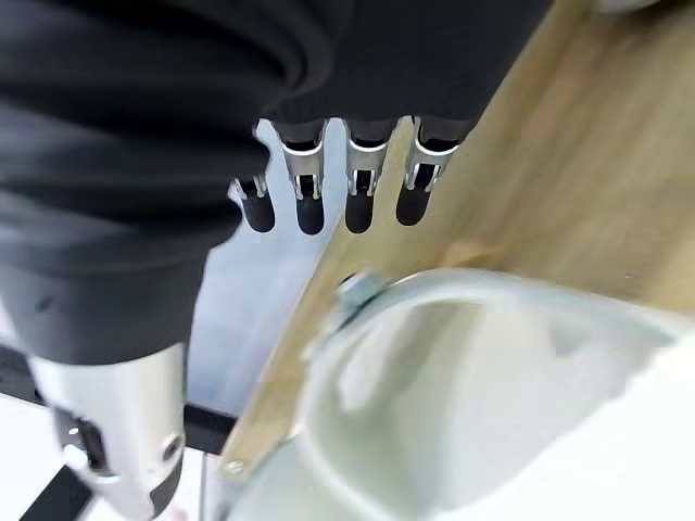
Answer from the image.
What's the camera depth reading for the point at (338, 356)?
=> 13.3 centimetres.
What's the camera depth reading for the point at (328, 116)?
=> 7.8 centimetres.
What's the camera depth reading for the point at (369, 337)?
=> 13.7 centimetres.
What's the camera depth reading for the point at (673, 409)?
=> 11.1 centimetres.
What's the camera depth reading for the point at (353, 431)?
=> 15.3 centimetres.
What's the camera depth reading for the point at (669, 491)?
=> 11.3 centimetres.
How far are the point at (328, 116) and the point at (556, 459) from each other?
=> 14.6 centimetres.
